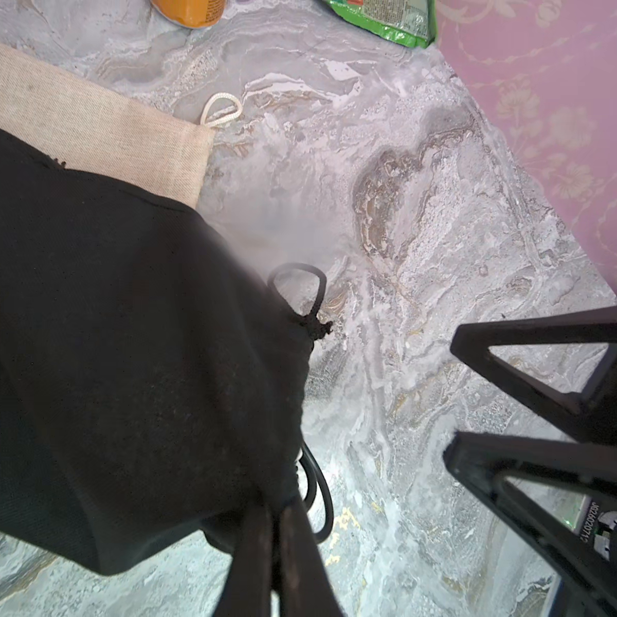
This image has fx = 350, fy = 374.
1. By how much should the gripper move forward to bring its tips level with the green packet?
38.0 centimeters
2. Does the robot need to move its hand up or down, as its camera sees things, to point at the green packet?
up
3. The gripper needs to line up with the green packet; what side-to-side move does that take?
right 13.0 centimeters
